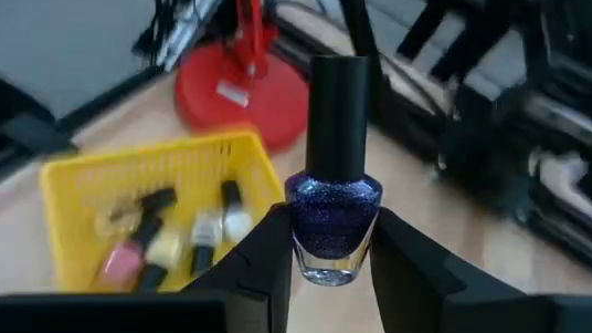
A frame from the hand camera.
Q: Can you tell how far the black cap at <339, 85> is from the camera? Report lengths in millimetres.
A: 86mm
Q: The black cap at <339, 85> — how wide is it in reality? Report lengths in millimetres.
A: 14mm
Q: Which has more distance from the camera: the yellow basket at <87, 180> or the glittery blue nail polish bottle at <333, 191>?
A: The yellow basket
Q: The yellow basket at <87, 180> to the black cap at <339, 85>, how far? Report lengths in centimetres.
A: 22.4cm
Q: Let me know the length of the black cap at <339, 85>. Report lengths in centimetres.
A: 3.0cm
